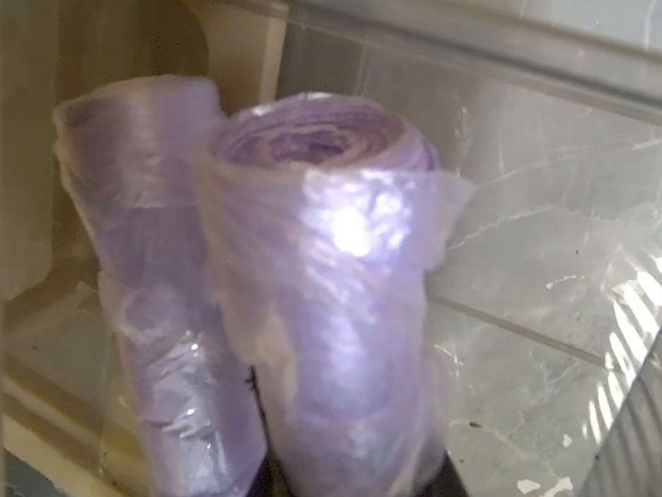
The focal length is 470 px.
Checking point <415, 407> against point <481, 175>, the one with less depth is point <415, 407>.
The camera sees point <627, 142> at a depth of 164 mm.
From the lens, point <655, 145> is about 162 mm away.
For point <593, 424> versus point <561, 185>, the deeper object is point <593, 424>.
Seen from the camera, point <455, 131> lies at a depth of 186 mm.
